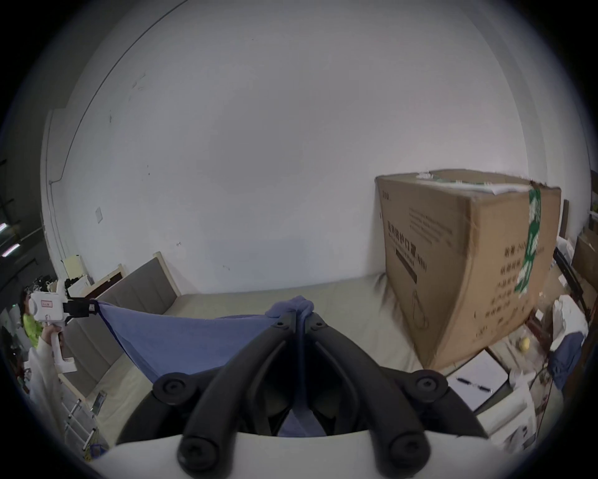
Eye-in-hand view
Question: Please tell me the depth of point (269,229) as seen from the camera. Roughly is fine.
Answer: Somewhere near 91 cm.

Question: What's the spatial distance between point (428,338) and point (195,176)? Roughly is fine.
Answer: Roughly 125 cm.

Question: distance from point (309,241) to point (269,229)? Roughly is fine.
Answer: Around 22 cm, point to point.

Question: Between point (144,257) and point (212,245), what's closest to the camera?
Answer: point (212,245)

